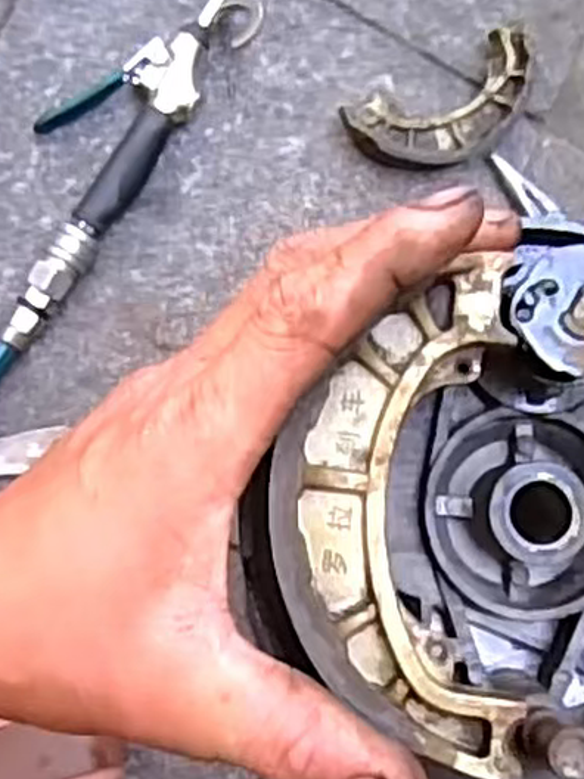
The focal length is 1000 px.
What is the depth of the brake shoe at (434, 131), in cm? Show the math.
Edge pixels: (352, 142), (531, 48)
Real span across the view ≈ 11.4 cm
Span in pixels = sqrt((531 - 352)^2 + (142 - 48)^2) = 202 px
Distance = focal length * real span / span in pixels = 1000 * 11.4 / 202 = 56.4 cm
